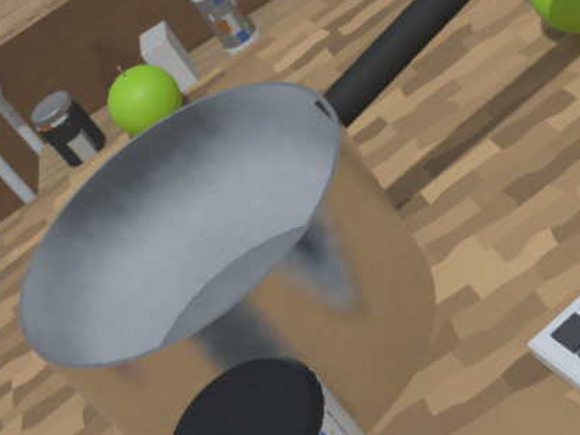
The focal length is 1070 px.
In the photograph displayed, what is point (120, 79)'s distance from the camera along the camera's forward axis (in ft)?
2.832

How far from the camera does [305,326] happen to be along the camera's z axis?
0.501 m

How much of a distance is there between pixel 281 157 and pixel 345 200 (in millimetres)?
142

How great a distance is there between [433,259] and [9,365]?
1.081ft

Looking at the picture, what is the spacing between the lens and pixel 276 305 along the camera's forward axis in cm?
48.7

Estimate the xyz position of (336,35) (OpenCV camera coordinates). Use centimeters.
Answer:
(3.7, -14.4, 84.7)

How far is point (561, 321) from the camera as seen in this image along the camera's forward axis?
1.678 feet

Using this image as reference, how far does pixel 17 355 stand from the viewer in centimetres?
76.3

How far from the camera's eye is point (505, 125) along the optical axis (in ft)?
2.159

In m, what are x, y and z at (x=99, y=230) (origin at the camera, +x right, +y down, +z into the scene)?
(-0.115, 0.008, 0.644)

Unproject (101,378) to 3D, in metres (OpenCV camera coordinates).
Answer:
(-0.089, 0.076, 0.505)

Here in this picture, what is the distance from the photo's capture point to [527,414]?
502 mm

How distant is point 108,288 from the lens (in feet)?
2.124

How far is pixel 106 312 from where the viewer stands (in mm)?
644

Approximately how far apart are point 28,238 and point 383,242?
42.9cm
